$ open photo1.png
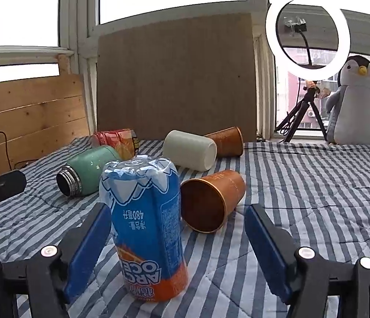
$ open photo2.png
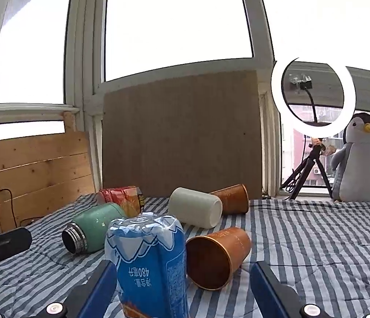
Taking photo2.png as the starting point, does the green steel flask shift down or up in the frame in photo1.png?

up

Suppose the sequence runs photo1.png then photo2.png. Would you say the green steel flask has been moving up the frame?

no

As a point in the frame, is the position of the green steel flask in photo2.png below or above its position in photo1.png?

below

